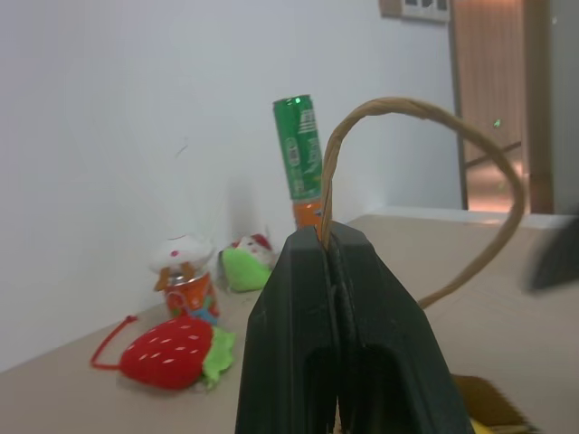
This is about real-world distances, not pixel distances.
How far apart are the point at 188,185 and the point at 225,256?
142mm

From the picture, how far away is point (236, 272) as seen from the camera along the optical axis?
1.852 feet

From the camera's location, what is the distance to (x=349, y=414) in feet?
0.214

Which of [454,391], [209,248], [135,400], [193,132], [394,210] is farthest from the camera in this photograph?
[394,210]

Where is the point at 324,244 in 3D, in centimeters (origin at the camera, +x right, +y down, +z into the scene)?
(0.8, 0.6, 8.4)

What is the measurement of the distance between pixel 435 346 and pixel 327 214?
4.1 cm

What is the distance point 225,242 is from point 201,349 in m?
0.306

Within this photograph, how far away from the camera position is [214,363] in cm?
37.4

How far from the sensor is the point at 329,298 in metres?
0.066

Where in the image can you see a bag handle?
(412, 113)

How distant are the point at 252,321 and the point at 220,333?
37.3 cm

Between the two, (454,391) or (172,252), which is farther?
(172,252)

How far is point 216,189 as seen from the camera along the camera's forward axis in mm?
652

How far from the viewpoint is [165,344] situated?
37.8cm

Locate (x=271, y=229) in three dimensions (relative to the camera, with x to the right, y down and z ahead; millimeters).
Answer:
(-35, 22, 727)

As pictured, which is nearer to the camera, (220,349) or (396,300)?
(396,300)

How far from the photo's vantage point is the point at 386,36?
3.029 feet

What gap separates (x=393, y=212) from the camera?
0.885 metres
